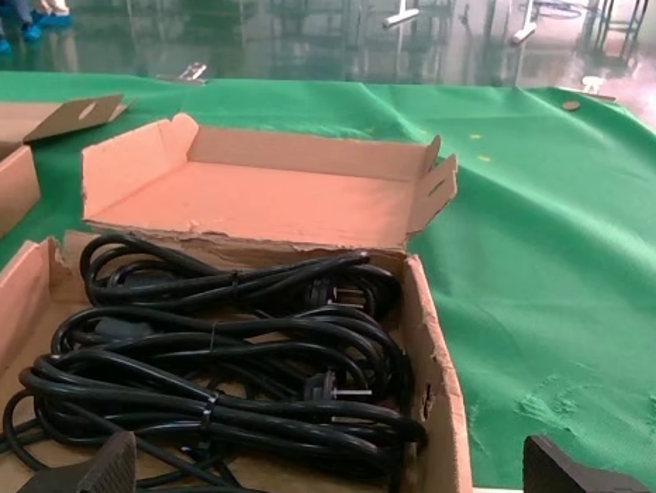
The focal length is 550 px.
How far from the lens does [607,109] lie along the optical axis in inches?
25.14

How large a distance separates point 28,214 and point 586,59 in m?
3.466

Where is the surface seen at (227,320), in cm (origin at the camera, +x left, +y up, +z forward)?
(6.0, -4.4, 33.2)

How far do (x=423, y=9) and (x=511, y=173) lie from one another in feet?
13.167

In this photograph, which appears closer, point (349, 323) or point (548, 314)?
point (349, 323)

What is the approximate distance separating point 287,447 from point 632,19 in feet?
15.145

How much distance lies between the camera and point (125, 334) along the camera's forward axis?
12.17 inches

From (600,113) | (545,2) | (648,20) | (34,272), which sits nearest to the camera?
(34,272)

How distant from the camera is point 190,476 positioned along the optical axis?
258 millimetres

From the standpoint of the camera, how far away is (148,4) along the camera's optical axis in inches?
167.05

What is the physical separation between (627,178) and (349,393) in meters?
0.387

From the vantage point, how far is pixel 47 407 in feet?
0.889

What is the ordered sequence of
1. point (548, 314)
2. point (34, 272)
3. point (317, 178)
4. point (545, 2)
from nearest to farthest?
point (34, 272) → point (548, 314) → point (317, 178) → point (545, 2)

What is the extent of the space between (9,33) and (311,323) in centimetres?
419.9

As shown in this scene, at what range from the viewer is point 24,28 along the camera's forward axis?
137.96 inches

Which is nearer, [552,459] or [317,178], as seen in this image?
[552,459]

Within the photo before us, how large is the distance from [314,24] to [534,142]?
354.7cm

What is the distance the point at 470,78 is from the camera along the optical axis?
9.750 ft

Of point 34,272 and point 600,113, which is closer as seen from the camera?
point 34,272

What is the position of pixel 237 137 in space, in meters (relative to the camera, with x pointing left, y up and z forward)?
(0.090, 0.109, 0.543)

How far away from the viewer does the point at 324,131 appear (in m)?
0.594

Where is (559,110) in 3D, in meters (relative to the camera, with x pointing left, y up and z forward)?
(-0.272, 0.160, 0.647)

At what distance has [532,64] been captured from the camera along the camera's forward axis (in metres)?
3.161
